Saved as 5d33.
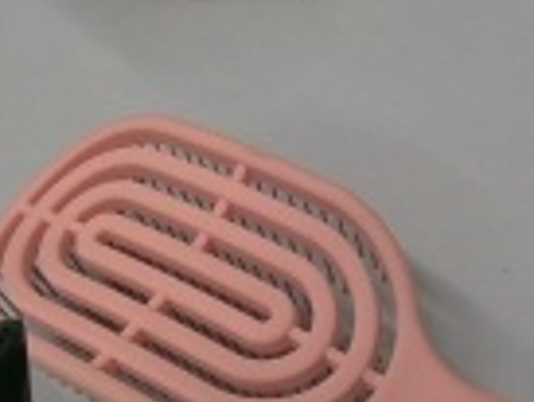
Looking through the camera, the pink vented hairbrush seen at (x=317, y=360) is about 18.8 centimetres away.
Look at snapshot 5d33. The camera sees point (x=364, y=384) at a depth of 18.7 centimetres.
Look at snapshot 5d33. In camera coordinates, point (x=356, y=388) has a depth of 18.6 centimetres.
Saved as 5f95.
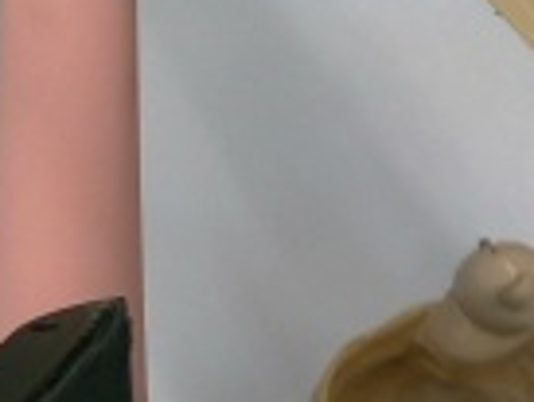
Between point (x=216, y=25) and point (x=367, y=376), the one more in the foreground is point (x=367, y=376).
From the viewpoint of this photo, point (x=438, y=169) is 37.8 centimetres away.
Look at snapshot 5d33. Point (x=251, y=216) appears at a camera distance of 20.8 centimetres.
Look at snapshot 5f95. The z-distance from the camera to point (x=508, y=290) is 21.3 centimetres.
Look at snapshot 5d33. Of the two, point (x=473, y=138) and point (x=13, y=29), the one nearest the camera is point (x=473, y=138).
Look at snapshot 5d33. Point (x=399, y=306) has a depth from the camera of 19.1 centimetres.
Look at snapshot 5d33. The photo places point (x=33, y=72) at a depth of 31.0 centimetres.
